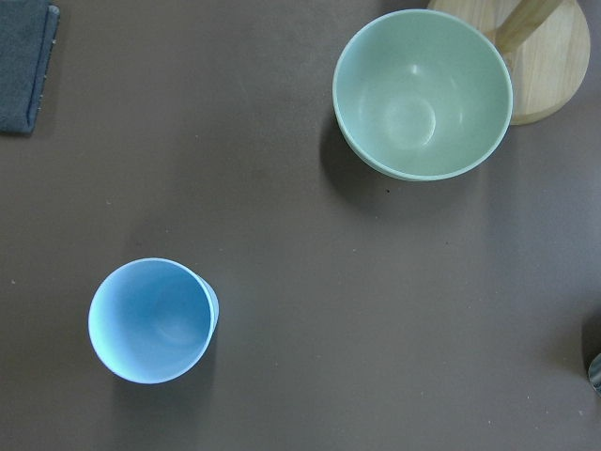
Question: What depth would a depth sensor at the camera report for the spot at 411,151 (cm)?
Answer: Around 36.6 cm

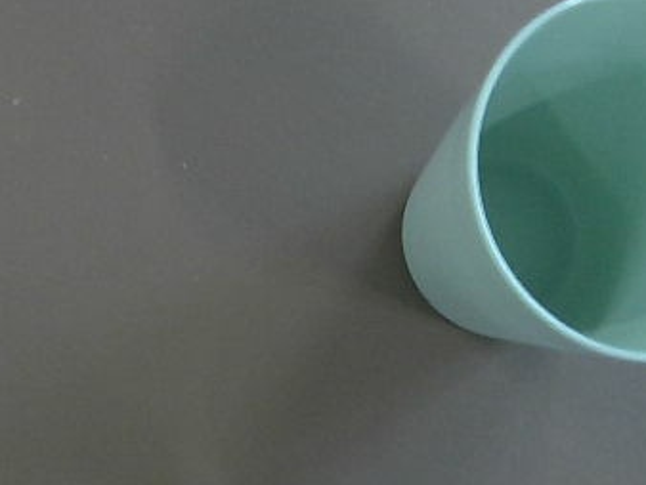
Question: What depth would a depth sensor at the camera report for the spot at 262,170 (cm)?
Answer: Around 24.8 cm

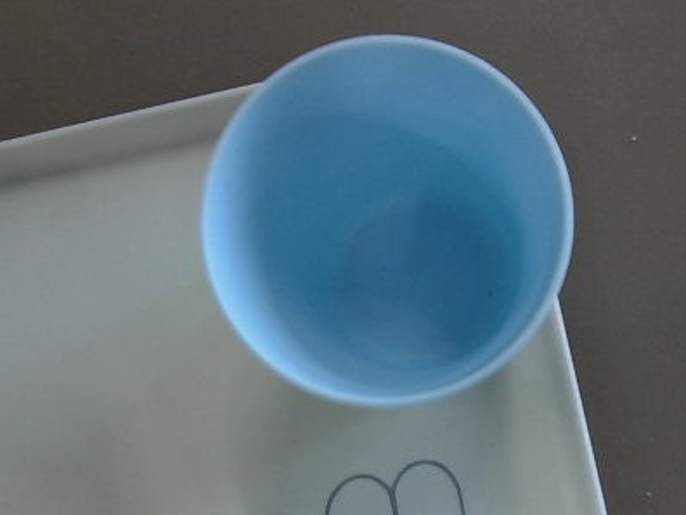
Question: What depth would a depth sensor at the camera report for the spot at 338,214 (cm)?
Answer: Around 23.7 cm

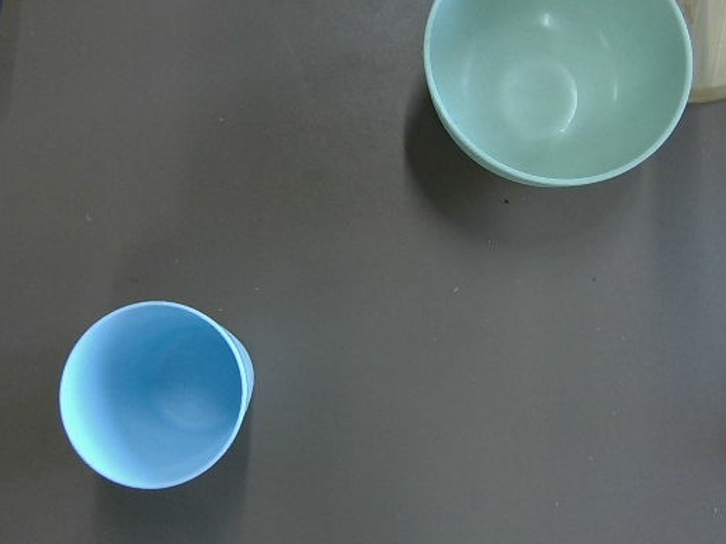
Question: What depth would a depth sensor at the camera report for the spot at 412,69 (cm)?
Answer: Around 37.5 cm

